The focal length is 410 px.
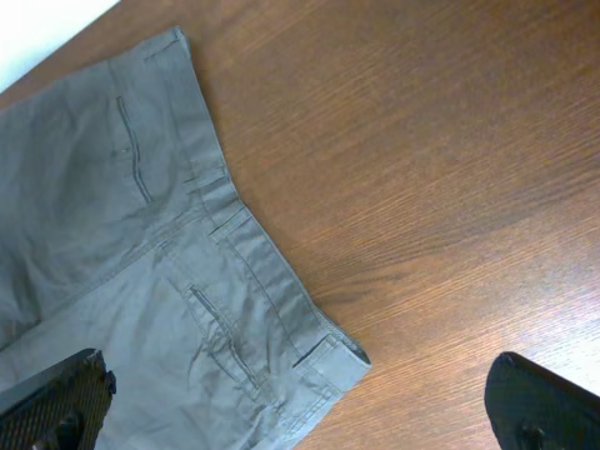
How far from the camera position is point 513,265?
0.35m

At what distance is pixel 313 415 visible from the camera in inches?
14.76

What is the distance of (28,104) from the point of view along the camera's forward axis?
0.50 meters

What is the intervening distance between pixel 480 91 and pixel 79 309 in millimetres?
490

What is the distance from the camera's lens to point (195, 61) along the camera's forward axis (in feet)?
1.46

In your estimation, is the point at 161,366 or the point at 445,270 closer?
the point at 445,270

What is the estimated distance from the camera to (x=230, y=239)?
42.7 cm

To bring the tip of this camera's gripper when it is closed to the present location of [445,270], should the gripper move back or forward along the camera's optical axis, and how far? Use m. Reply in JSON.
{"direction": "forward", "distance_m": 0.275}

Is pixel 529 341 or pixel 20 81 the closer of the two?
pixel 529 341

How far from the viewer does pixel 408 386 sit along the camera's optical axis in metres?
0.38

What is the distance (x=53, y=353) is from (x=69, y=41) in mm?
378

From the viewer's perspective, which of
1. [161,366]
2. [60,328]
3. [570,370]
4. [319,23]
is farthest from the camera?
[60,328]

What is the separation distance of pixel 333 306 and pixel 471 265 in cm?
13.4

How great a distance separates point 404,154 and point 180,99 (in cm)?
25.0

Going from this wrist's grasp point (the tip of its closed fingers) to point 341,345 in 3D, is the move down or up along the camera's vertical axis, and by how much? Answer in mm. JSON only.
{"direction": "down", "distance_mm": 72}

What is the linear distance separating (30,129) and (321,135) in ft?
1.23

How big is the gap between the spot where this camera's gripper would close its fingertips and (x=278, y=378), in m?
0.33

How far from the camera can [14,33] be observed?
1.456 ft

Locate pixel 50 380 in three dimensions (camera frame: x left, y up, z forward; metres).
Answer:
(0.046, -0.029, 0.074)

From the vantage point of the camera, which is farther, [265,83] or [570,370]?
[265,83]

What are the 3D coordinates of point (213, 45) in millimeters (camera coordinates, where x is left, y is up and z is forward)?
(94, 196, 439)

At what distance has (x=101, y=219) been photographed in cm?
47.1

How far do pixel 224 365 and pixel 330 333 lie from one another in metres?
0.13

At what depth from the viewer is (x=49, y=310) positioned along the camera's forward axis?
1.597 feet

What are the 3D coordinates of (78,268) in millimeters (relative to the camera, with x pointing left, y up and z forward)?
(263, -51, 477)

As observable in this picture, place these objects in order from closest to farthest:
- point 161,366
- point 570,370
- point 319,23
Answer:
point 570,370 < point 319,23 < point 161,366

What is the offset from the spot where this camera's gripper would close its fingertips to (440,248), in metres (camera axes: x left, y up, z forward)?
(-0.130, 0.013, 0.277)
